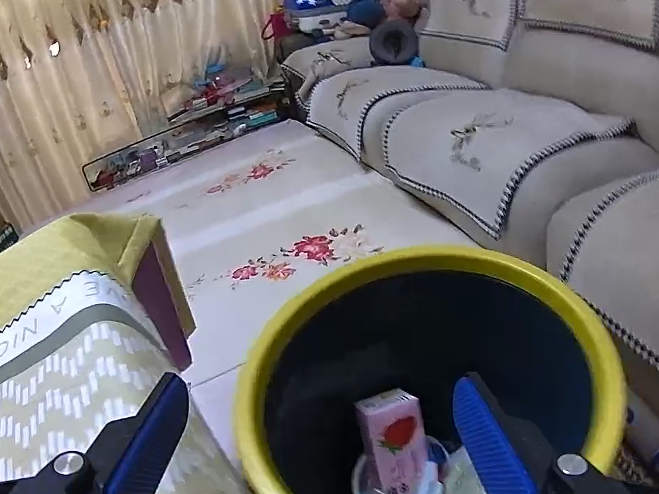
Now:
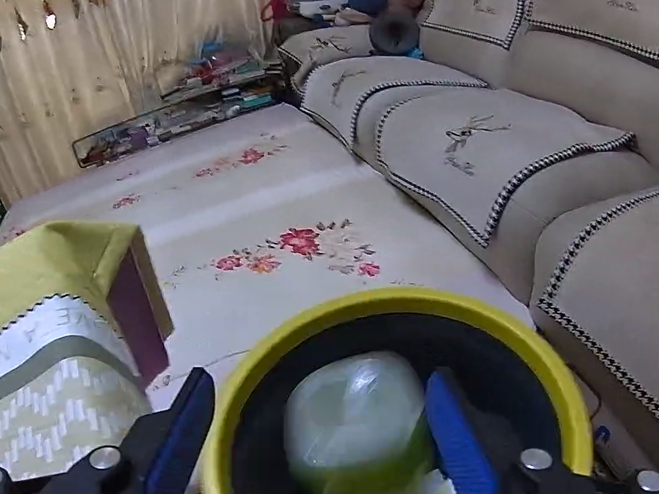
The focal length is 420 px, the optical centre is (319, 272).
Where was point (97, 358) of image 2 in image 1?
[126, 324]
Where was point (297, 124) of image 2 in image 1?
[303, 139]
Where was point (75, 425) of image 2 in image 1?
[106, 380]
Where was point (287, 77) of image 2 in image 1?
[291, 93]
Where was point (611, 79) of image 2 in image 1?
[607, 69]
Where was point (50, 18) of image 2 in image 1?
[53, 46]
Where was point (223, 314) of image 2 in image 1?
[242, 321]
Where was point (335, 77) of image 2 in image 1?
[338, 88]
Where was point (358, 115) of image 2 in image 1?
[364, 123]
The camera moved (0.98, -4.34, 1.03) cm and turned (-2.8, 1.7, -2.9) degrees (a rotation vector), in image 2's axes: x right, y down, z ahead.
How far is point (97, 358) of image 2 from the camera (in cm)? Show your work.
Same point in image 1: (126, 324)
Lens distortion: too large to triangulate
Depth by eye ≈ 25.4 cm
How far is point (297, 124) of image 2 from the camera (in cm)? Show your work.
Same point in image 1: (303, 139)
Lens distortion: too large to triangulate
Depth by eye ≈ 198.4 cm
